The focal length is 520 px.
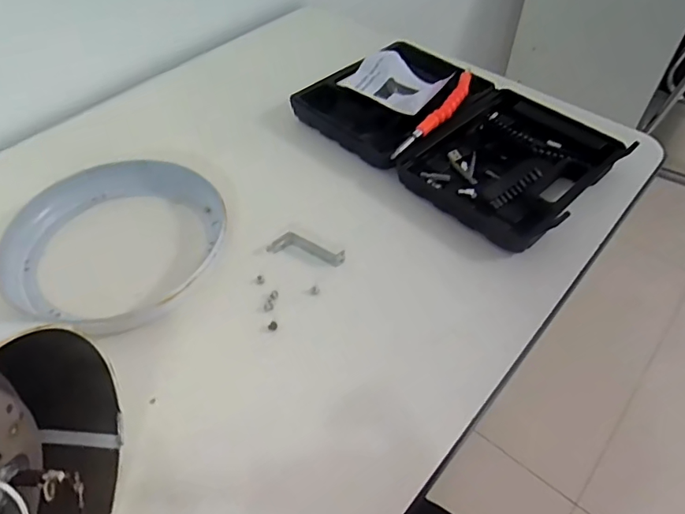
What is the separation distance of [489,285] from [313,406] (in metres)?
0.202

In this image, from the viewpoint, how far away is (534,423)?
1.135 meters

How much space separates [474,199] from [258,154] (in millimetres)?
243

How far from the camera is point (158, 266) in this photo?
495 mm

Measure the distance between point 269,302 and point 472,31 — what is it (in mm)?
1083

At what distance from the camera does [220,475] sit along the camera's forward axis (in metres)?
0.378

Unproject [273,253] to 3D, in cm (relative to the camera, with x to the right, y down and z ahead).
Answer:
(-6.7, -0.3, 50.3)

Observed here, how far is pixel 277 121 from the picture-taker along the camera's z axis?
0.618 metres

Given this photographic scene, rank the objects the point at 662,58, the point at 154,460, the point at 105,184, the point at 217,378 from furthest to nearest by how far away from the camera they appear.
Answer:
the point at 662,58, the point at 105,184, the point at 217,378, the point at 154,460

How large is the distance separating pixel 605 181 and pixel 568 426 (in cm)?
64.6

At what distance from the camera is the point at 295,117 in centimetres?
62.4

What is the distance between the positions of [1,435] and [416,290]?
0.334 metres

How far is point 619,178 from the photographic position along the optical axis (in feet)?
2.117

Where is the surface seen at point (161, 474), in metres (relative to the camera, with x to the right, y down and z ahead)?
(-0.131, 0.157, 0.376)

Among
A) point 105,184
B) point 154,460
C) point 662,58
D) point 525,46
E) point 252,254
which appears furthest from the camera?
point 525,46

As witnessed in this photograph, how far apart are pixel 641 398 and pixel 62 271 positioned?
1074 mm

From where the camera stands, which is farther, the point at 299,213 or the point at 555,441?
the point at 555,441

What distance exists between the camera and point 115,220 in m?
0.536

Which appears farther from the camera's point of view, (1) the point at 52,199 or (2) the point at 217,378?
(1) the point at 52,199

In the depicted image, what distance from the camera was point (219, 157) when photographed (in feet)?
1.929

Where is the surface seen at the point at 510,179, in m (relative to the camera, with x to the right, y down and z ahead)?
(0.173, -0.080, 0.537)

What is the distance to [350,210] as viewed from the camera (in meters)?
0.540
